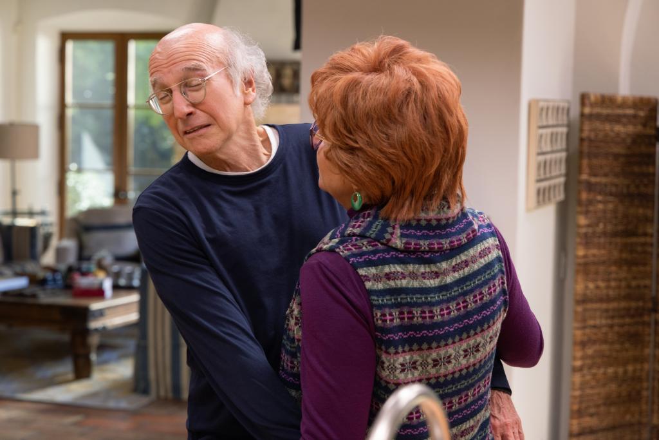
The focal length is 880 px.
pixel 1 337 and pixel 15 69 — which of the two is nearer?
pixel 1 337

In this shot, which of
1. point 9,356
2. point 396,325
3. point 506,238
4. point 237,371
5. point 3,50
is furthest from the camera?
point 3,50

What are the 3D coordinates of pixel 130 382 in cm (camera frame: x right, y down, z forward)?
(-134, 110, 593)

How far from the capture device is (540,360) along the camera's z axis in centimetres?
358

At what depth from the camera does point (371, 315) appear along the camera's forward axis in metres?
1.21

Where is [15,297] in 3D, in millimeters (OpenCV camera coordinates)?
(-2187, 542, 6113)

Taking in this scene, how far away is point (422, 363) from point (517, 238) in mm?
1792

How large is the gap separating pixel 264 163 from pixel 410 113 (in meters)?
0.58

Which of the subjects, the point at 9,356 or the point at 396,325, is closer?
the point at 396,325

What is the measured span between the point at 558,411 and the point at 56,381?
3.50m

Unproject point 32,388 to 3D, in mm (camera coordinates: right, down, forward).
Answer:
(-1944, 1100, 5754)

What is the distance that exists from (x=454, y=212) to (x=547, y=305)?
2.51 metres

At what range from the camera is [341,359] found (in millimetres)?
1187

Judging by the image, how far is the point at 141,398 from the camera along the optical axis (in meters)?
5.55

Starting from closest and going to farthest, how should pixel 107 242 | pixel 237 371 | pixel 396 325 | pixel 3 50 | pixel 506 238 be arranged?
pixel 396 325
pixel 237 371
pixel 506 238
pixel 107 242
pixel 3 50

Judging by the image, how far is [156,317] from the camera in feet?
17.8

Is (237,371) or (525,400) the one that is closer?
(237,371)

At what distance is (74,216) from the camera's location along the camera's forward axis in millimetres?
8547

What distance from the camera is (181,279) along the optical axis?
1.50 meters

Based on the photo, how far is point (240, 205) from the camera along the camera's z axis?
164 cm

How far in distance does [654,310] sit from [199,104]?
2.81 m

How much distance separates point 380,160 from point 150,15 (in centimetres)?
911

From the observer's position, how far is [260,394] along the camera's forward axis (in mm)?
1407
